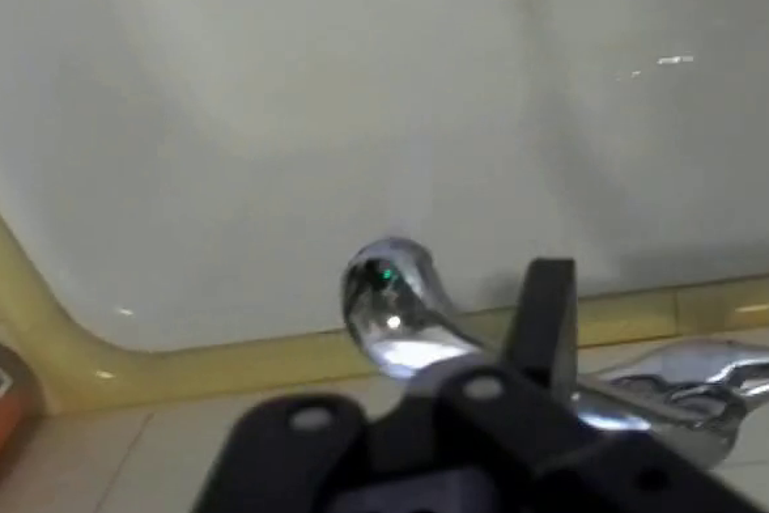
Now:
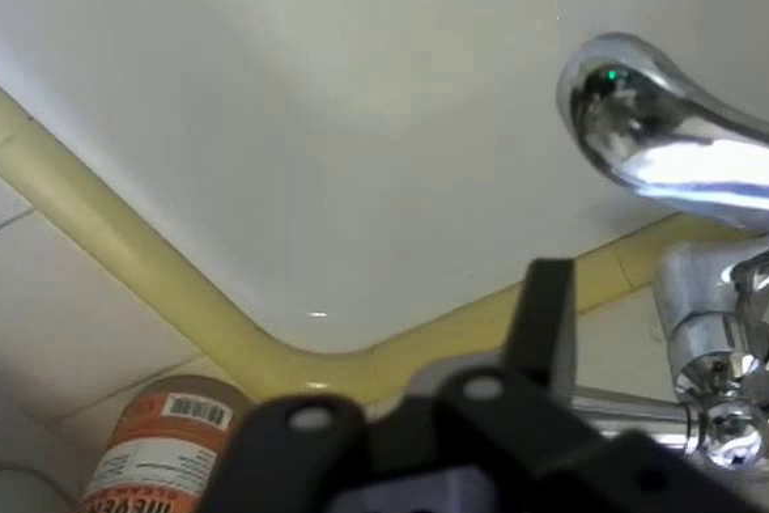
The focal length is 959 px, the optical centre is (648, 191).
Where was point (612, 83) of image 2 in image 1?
[384, 281]
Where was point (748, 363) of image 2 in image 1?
hidden
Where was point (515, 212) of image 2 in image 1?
[335, 269]
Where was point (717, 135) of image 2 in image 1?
[450, 342]
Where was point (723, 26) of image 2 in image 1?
[568, 157]
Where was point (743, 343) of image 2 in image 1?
hidden
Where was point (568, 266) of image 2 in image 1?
on the gripper
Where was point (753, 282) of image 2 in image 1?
hidden
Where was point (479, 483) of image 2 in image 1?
on the gripper
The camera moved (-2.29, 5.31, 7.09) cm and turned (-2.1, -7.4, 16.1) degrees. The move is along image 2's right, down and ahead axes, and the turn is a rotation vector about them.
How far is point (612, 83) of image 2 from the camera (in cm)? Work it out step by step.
Match in image 1: (384, 281)
Lens distortion: small
Without the rotation = (384, 281) rotated by (2.1, 7.4, -16.1) degrees = (542, 295)
Parallax in y = 295 - 83 = 212 px
Pixels from centre = 295 - 191 = 104 px
Depth = (focal length * move down - pixels from centre * move ahead) / parallax = (959 * 5.31 - 104 * 7.09) / 212 = (5092.29 - 737.36) / 212 = 4354.93 / 212 = 20.5 cm
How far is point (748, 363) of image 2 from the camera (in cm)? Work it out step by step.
Match in image 1: hidden, so can't triangulate
Depth ~ 29.8 cm
